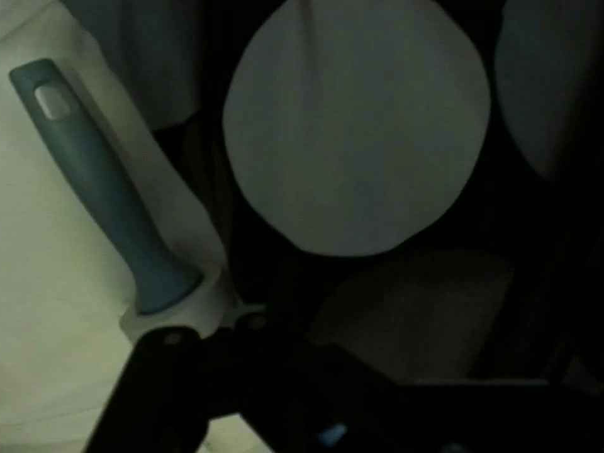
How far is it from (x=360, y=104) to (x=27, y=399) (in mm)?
304

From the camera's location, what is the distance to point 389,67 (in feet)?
0.61

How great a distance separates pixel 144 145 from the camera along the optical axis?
252 millimetres

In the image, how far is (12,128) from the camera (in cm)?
26.4

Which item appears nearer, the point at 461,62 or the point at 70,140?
the point at 461,62

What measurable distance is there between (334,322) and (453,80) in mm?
123

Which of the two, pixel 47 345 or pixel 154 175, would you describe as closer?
pixel 154 175

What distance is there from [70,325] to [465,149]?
0.852 ft

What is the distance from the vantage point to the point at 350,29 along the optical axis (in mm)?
184

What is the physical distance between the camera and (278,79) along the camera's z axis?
0.632 feet

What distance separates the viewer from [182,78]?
207mm

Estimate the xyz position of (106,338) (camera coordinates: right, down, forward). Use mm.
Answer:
(-125, 72, 307)

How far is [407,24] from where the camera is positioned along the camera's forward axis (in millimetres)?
181

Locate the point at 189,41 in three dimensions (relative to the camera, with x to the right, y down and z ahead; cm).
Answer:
(-4.8, -7.9, 20.2)

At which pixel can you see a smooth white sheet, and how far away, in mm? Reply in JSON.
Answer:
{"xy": [19, 265], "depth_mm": 286}

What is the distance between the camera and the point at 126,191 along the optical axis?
0.25m

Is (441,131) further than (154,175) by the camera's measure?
No

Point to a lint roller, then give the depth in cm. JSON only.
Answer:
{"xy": [118, 204], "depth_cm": 24.9}

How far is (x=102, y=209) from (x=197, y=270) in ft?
0.20
